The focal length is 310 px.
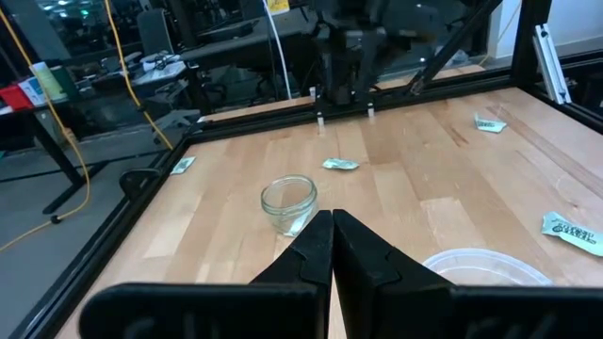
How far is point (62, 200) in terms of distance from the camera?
2543mm

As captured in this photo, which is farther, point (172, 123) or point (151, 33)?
point (172, 123)

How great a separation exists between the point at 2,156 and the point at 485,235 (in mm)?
5387

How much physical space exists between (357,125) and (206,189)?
31.6cm

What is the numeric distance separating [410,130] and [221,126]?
425 millimetres

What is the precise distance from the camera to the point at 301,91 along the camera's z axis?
38.22 inches

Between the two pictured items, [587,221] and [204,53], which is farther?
[204,53]

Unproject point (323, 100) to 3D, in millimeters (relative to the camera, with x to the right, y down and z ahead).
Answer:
(44, -166, 698)

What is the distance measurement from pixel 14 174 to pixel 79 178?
1.250 meters

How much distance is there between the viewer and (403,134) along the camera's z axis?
0.550 meters

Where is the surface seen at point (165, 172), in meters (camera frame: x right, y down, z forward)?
(-0.270, 0.000, 0.590)

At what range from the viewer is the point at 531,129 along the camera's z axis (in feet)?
1.580

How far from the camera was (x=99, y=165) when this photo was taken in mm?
2975

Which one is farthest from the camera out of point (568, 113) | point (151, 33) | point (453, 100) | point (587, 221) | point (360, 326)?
point (151, 33)

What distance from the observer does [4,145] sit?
387.8cm

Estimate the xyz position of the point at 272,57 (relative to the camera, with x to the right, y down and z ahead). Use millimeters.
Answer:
(-101, -366, 968)

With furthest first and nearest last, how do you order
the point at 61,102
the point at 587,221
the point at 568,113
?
1. the point at 61,102
2. the point at 568,113
3. the point at 587,221

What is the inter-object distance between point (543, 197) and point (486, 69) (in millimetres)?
434

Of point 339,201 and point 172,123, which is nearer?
point 339,201

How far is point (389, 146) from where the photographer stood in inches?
20.66

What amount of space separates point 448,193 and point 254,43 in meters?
0.784

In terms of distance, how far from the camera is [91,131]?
11.364ft

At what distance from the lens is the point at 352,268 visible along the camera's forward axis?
78 mm
